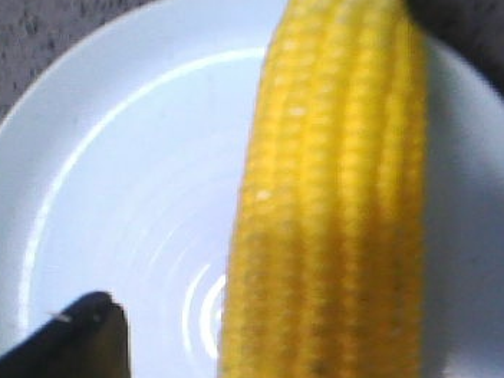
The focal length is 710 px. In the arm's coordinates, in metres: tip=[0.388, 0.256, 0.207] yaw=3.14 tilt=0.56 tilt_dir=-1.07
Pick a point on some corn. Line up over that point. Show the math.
Corn: pixel (319, 362)
Spot straight below the gripper: (410, 311)
Error right in the picture ≈ -0.016 m
Error up in the picture ≈ -0.009 m
Picture right, in the arm's axes = (cos(yaw), sin(yaw)) = (cos(3.14), sin(3.14)) = (-1.000, 0.002)
Picture up, in the arm's axes = (-sin(yaw), cos(yaw)) = (-0.002, -1.000)
Move = error right × picture right + error up × picture up = -0.016 × (-1.000, 0.002) + (-0.009) × (-0.002, -1.000) = (0.016, 0.009) m
Goal = tip + move = (0.388, 0.256) + (0.016, 0.009) = (0.404, 0.265) m
Distance to move = √(0.016² + 0.009²) = 0.018 m
Lined up to begin with (within 0.02 m)? 0.018 < 0.02, so yes
